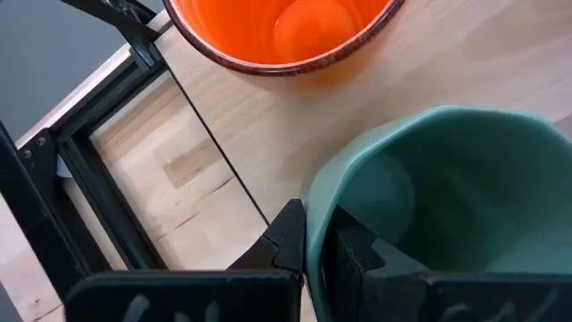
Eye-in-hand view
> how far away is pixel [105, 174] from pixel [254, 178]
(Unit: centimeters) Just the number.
16.2
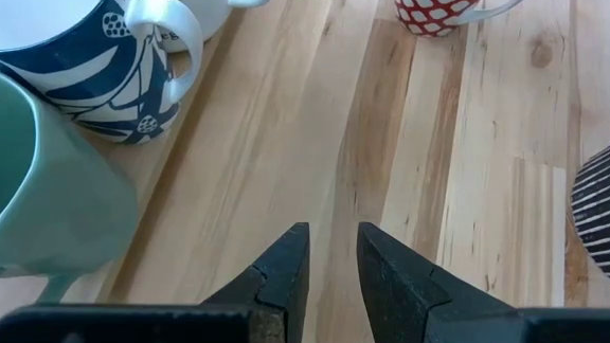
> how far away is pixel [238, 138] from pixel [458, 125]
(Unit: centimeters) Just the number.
18.3
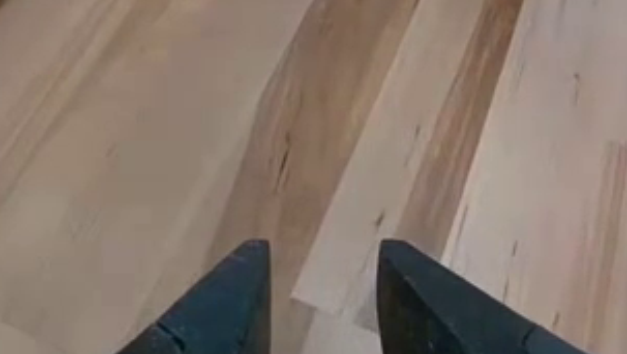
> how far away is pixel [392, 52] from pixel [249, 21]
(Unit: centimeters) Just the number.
6.4
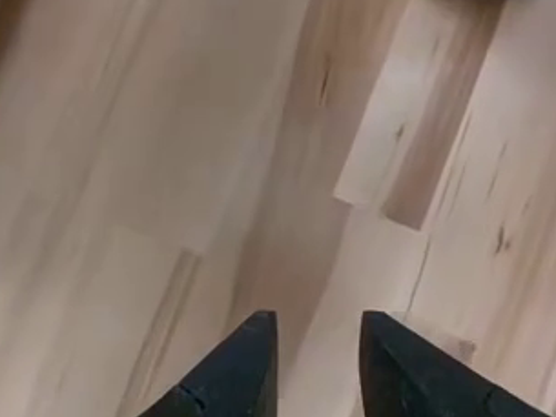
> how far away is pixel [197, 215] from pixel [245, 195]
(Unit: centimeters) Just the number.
2.4
